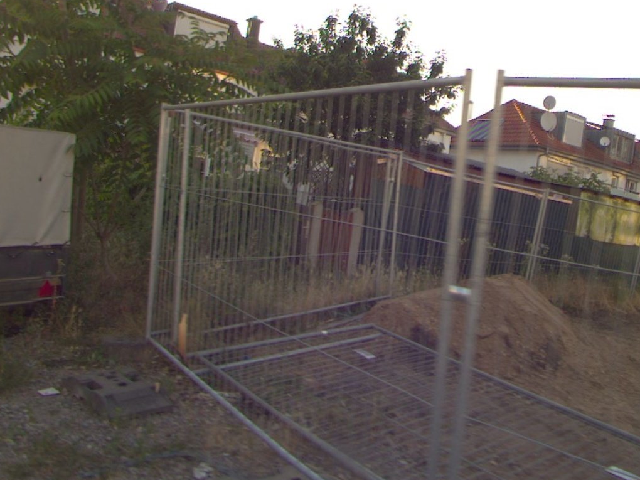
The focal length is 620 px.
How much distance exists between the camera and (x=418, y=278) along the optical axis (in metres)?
8.95

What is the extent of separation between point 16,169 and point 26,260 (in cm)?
68

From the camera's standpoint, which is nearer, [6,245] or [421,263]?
[6,245]

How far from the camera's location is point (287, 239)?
351 inches

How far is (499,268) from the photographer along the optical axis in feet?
37.1

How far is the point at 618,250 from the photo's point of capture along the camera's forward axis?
13926 millimetres

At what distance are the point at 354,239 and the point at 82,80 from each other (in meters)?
4.79

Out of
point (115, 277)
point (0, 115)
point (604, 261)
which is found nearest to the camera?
point (0, 115)

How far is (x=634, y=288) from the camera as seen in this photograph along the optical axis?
11.9m

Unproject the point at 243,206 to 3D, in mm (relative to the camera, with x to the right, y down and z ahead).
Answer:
(-1009, -447, 8611)

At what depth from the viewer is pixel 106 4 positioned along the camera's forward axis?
6695mm

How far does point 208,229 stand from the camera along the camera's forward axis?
873 centimetres

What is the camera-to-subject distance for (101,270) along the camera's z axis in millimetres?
6338

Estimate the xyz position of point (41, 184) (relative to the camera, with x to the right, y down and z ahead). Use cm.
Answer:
(-217, -44, 522)

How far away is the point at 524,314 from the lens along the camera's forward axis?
21.6ft

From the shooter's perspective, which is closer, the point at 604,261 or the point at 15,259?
the point at 15,259

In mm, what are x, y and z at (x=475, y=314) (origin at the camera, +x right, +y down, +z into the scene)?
(1543, 702, 5991)

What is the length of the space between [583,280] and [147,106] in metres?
8.56

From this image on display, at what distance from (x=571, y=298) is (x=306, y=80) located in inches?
250

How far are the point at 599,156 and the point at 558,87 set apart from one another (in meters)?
37.4

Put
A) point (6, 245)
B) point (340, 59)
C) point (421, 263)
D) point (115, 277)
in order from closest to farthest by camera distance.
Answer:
point (6, 245), point (115, 277), point (421, 263), point (340, 59)

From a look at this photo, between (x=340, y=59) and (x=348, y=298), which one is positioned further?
(x=340, y=59)

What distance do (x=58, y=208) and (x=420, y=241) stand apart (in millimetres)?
6432
